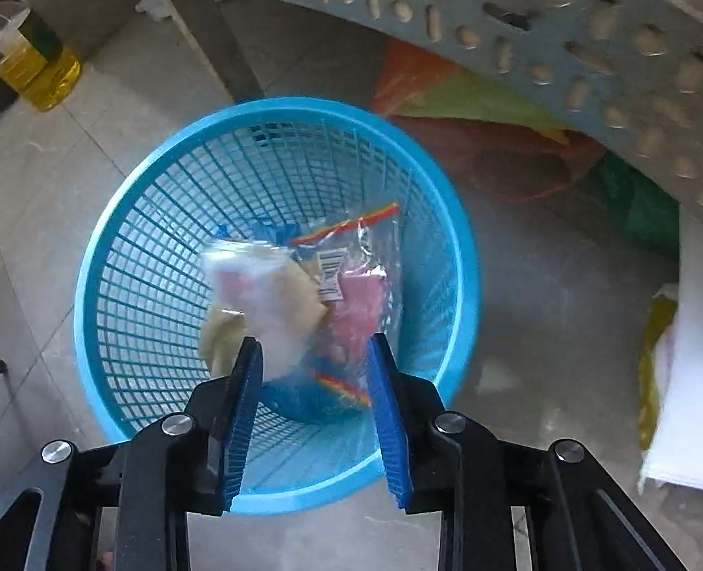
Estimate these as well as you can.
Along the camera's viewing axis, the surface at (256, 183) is 344 mm out.
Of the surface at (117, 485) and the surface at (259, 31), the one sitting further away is the surface at (259, 31).
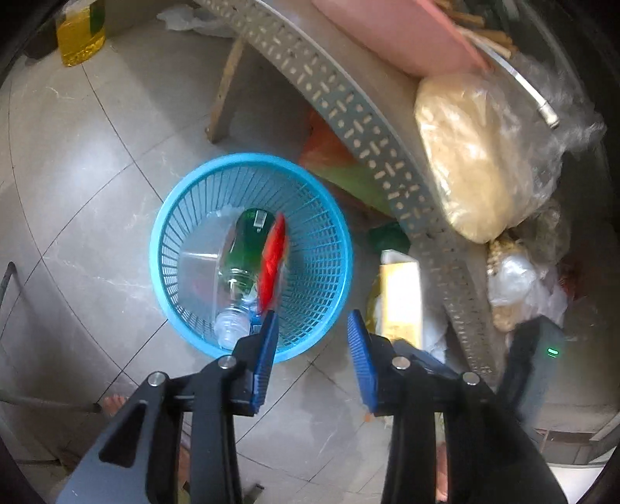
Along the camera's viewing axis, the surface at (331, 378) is 548 mm out.
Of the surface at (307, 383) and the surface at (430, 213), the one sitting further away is the surface at (307, 383).
